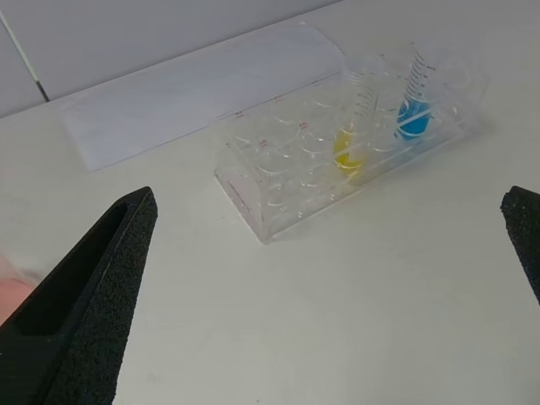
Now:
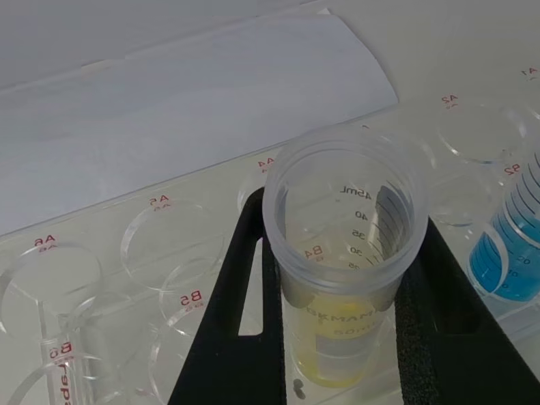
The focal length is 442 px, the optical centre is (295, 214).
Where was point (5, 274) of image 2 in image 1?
[166, 163]
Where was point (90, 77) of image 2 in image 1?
[170, 67]
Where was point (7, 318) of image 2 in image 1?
[176, 180]
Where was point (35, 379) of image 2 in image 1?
[201, 200]
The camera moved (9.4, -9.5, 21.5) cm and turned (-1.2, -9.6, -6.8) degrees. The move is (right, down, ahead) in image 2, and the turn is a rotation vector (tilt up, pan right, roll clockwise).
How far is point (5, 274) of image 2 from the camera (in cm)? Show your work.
Same point in image 1: (166, 163)
Lens distortion: small
Without the rotation = (166, 163) rotated by (1.2, 9.6, 6.8) degrees = (250, 145)
Shift in x = 250 - 5 = 245 px
Pixels from centre = 250 - 295 = -45 px
Depth = (focal length * move right - pixels from centre * move ahead) / shift = (442 * 9.4 - (-45) * 21.5) / 245 = (4154.8 - (-967.5)) / 245 = 5122.3 / 245 = 20.9 cm
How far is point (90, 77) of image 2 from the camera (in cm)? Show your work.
Same point in image 1: (170, 67)
Lens distortion: small
Without the rotation = (170, 67) rotated by (1.2, 9.6, 6.8) degrees = (264, 52)
Shift in x = 264 - 90 = 174 px
Pixels from centre = 264 - 295 = -31 px
Depth = (focal length * move right - pixels from centre * move ahead) / shift = (442 * 9.4 - (-31) * 21.5) / 174 = (4154.8 - (-666.5)) / 174 = 4821.3 / 174 = 27.7 cm
